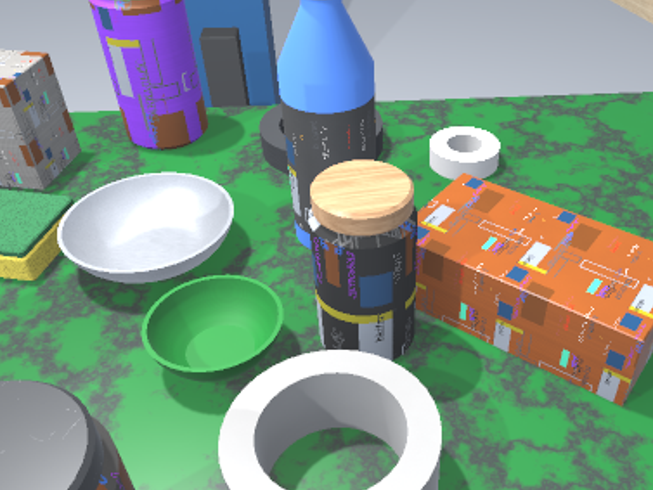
**Which sits closer to the camera, the jar at pixel [148, 51] or the point at [553, 220], in this frame?**
The point at [553, 220] is closest.

**What distance is the point at [567, 108] from the camera at? Measure in cm.**
Around 69.0 cm.

**Distance of the point at [420, 393] from the lens? Measure in cm.**
35.3 cm from the camera.

